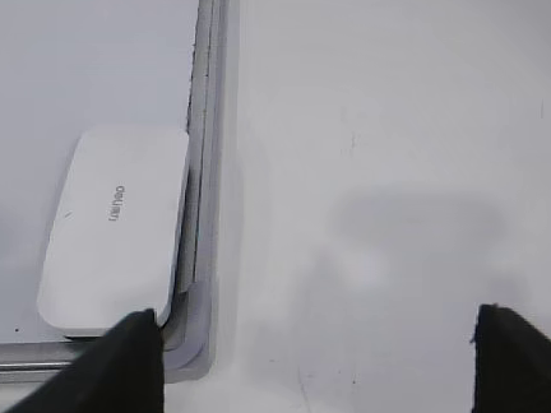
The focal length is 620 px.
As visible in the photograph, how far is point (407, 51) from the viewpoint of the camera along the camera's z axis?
1.546 feet

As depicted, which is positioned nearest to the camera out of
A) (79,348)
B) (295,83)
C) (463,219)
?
(79,348)

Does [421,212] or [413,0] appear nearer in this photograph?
[421,212]

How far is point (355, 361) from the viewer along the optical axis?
325 millimetres

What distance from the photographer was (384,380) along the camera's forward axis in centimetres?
31.8

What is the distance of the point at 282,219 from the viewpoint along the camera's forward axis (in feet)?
1.242

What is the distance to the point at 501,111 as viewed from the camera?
432 millimetres

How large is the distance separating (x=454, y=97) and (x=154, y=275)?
25.4cm

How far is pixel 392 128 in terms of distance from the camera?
16.68 inches

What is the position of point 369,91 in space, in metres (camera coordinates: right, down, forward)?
(0.067, -0.083, 0.446)

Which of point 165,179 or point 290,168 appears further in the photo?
point 290,168

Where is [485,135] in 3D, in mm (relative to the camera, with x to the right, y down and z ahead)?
(143, -48, 419)

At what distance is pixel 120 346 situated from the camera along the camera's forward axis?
10.2cm

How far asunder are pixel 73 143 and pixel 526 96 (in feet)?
1.024

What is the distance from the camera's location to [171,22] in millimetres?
482

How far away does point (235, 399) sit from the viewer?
0.314 m

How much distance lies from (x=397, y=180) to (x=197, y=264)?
140 mm

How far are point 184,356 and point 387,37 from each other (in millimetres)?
297

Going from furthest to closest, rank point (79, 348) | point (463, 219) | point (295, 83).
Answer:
point (295, 83), point (463, 219), point (79, 348)

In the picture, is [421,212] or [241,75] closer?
[421,212]

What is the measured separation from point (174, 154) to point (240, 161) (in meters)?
0.056

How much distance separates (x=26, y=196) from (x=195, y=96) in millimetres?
126

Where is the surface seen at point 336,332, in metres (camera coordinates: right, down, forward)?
(0.033, 0.068, 0.335)
